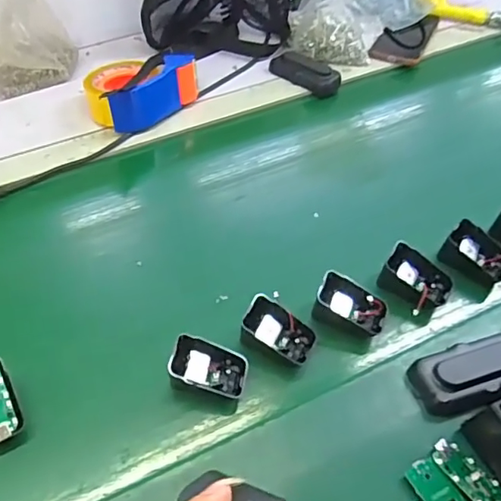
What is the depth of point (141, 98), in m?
0.72
